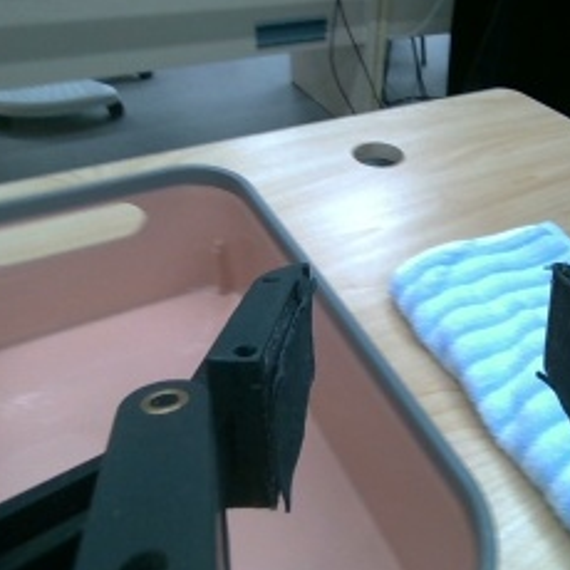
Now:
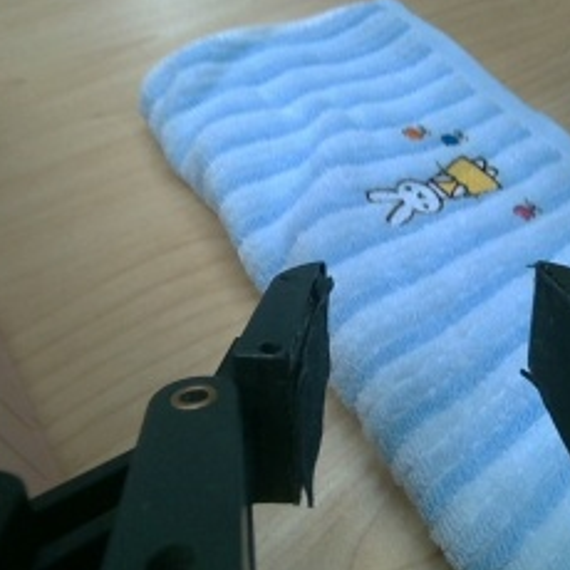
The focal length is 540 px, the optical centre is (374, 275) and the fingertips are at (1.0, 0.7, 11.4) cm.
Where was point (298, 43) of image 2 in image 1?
[493, 253]
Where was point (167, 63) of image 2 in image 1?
[413, 263]
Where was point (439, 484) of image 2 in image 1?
out of view
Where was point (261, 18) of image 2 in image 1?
[470, 235]
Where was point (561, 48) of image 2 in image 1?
out of view
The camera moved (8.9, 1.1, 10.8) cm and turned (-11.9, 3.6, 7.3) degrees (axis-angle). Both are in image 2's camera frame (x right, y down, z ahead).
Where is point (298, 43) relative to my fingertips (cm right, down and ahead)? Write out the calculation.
Same point in image 1: (493, 253)
Lens distortion: small
With the camera's turn undone = (493, 253) rotated by (11.9, -3.6, -7.3) degrees = (450, 126)
Disparity in x = 450 - 298 = 152 px
Pixels from centre = 450 - 374 = 76 px
Depth = (focal length * move right - pixels from centre * move ahead) / disparity = (540 * 8.9 - 76 * 10.8) / 152 = (4806 - 820.8) / 152 = 3985.2 / 152 = 26.2 cm
Right of the camera = (x - centre x) * depth / focal length = (298 - 374) * 26.2 / 540 = -3.7 cm
Down from the camera = (y - centre y) * depth / focal length = (43 - 275) * 26.2 / 540 = -11.3 cm
Offset = (right, down, depth) - fingertips = (-3.7, -11.3, 26.2) - (1.0, 0.7, 11.4) = (-4.7, -12.0, 14.8) cm
Would closing now pinch that exact spot? no
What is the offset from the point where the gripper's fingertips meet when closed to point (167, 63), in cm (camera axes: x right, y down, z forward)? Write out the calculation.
Same point in image 1: (413, 263)
Lens distortion: small
With the camera's turn undone = (413, 263) rotated by (11.9, -3.6, -7.3) degrees = (370, 146)
Disparity in x = 370 - 167 = 203 px
Pixels from centre = 370 - 374 = -4 px
Depth = (focal length * move right - pixels from centre * move ahead) / disparity = (540 * 8.9 - (-4) * 10.8) / 203 = (4806 - (-43.2)) / 203 = 4849.2 / 203 = 23.9 cm
Right of the camera: about -9.3 cm
Down from the camera: about -9.5 cm
Offset = (right, down, depth) - fingertips = (-9.3, -9.5, 23.9) - (1.0, 0.7, 11.4) = (-10.3, -10.2, 12.5) cm
Would closing now pinch that exact spot? no
